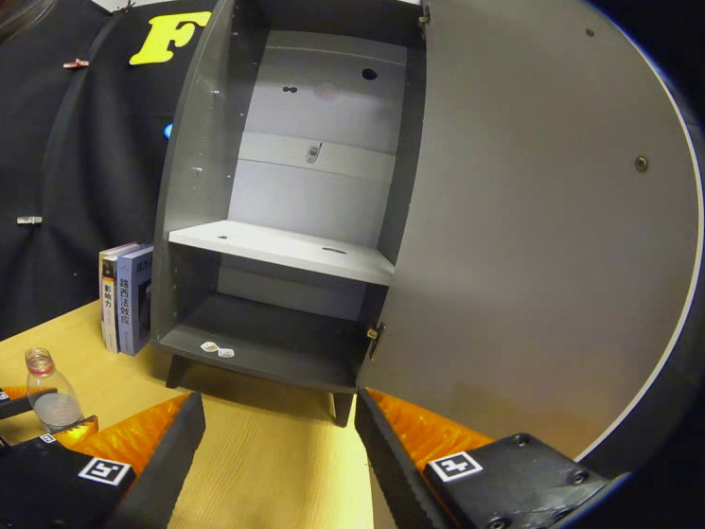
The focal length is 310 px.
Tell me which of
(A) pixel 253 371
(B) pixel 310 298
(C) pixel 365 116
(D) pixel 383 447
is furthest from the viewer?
(B) pixel 310 298

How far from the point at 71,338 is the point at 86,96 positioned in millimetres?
939

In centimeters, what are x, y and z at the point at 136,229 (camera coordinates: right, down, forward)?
(-65.2, -12.5, 75.3)

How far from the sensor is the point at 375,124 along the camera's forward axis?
0.622 m

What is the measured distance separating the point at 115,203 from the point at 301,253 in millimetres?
739

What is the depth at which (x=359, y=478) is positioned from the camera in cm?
37.6

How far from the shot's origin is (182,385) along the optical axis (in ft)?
1.562

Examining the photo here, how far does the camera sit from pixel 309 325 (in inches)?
26.18

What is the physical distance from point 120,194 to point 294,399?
844mm

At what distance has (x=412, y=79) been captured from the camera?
1.799 feet

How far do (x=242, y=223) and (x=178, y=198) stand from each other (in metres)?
0.220

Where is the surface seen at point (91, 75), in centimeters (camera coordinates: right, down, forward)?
(-86.3, -80.0, 56.7)

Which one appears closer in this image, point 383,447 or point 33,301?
point 383,447

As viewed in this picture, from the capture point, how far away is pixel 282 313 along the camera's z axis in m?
0.680

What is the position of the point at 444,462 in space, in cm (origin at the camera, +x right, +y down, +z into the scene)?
(3.3, 6.6, 7.2)

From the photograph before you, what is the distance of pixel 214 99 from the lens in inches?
15.93

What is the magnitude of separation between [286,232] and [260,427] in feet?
1.445

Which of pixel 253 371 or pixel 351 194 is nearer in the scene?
pixel 253 371

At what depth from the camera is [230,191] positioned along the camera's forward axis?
1.976ft

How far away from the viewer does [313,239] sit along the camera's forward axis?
23.41 inches

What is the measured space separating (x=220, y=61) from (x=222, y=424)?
715 millimetres

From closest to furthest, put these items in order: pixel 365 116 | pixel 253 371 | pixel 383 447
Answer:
pixel 383 447
pixel 253 371
pixel 365 116

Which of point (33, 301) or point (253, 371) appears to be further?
point (33, 301)
